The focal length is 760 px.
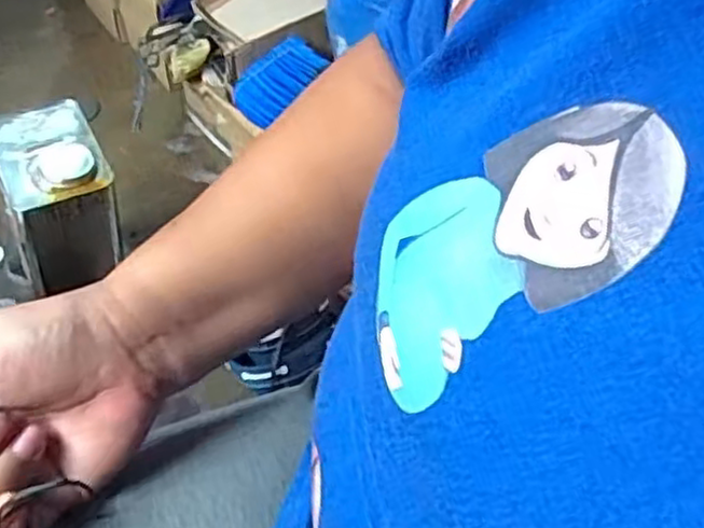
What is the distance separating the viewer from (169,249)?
1.090 ft

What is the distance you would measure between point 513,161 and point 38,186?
2.185 feet

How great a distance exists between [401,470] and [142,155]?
962 millimetres

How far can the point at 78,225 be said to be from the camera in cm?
88.7

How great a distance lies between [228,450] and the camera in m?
0.36

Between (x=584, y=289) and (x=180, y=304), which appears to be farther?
(x=180, y=304)

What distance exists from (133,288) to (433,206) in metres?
0.18

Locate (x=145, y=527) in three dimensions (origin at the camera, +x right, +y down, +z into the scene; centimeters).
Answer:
(-9.0, 11.2, 33.6)

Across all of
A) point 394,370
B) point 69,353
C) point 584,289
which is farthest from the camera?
point 69,353

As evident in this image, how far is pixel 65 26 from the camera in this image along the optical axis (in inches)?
50.85

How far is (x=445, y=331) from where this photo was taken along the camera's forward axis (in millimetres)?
185

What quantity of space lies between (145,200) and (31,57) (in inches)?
17.00

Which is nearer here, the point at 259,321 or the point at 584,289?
the point at 584,289

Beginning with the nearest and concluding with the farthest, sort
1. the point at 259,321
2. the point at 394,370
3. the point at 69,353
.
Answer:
the point at 394,370
the point at 69,353
the point at 259,321

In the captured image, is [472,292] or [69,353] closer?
[472,292]

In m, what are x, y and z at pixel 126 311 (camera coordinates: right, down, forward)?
(-0.097, 0.020, 0.322)

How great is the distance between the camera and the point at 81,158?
29.95 inches

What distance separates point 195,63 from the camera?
0.98 metres

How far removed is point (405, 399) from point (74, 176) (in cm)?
64.0

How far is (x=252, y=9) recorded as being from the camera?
42.99 inches

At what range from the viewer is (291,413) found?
0.37 m

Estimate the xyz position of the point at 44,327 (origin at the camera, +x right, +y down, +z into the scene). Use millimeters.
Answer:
(-127, 26, 307)
